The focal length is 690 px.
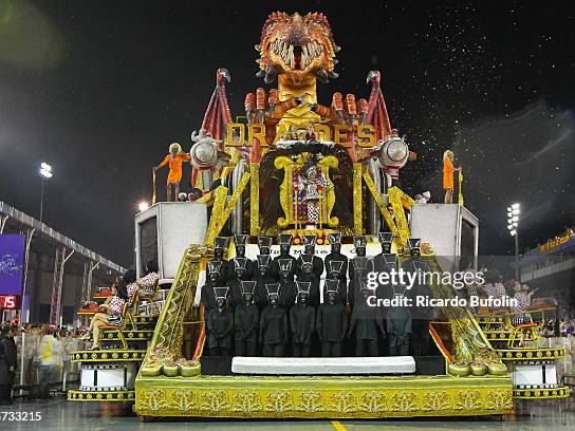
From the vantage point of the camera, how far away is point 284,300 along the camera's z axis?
10197 mm

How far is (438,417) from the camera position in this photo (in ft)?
30.2

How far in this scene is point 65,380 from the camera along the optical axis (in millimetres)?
16056

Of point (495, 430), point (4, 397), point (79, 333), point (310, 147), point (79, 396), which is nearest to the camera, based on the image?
point (495, 430)

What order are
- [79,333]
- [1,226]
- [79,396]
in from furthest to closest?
[1,226], [79,333], [79,396]

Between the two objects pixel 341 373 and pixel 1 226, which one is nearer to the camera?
pixel 341 373

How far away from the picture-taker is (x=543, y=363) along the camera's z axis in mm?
9668

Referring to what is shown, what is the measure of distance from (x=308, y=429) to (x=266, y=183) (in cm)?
800

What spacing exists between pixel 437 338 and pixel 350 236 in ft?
16.1

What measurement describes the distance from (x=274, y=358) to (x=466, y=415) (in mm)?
2589

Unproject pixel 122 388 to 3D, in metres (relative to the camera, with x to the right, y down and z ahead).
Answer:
(-2.32, 2.42, 9.74)

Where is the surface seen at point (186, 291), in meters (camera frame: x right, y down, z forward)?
(-1.53, 1.15, 10.53)

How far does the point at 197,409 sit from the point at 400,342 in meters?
3.00

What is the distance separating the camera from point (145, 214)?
591 inches

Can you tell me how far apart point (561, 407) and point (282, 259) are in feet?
17.6

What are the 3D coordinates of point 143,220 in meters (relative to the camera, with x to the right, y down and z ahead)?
(-3.14, 0.10, 15.13)

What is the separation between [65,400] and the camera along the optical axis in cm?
1370

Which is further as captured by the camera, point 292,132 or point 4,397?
point 292,132

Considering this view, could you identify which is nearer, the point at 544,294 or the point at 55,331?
the point at 544,294

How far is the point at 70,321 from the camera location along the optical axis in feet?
212

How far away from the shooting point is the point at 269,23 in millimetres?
17054

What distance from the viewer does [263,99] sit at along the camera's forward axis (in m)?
15.6

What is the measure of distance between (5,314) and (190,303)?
25.9 meters
